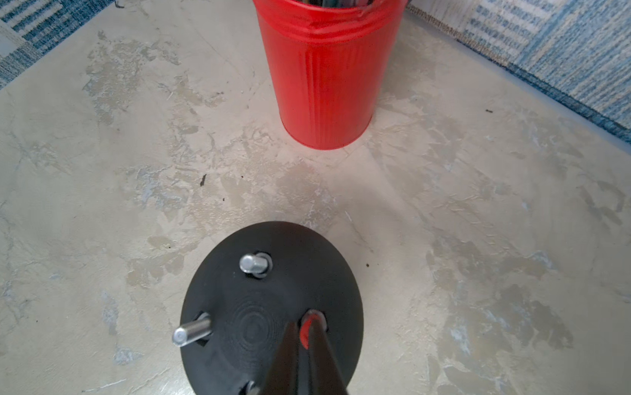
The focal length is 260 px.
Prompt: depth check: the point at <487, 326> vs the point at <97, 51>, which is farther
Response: point at <97, 51>

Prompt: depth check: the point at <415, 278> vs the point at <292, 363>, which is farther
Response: point at <415, 278>

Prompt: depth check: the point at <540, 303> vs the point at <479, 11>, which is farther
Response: point at <479, 11>

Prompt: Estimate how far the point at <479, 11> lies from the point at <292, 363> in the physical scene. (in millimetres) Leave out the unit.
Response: 384

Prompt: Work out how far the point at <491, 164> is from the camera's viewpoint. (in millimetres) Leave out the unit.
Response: 271

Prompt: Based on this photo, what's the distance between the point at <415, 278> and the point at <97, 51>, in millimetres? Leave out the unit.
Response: 456

